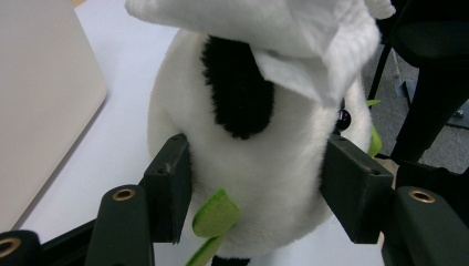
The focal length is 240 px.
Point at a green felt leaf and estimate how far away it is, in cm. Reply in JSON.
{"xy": [216, 218], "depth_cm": 9.2}
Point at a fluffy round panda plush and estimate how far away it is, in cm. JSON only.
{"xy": [256, 128], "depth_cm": 8.6}
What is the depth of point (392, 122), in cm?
122.2
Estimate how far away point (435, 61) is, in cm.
31.4
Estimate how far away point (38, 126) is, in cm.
19.6
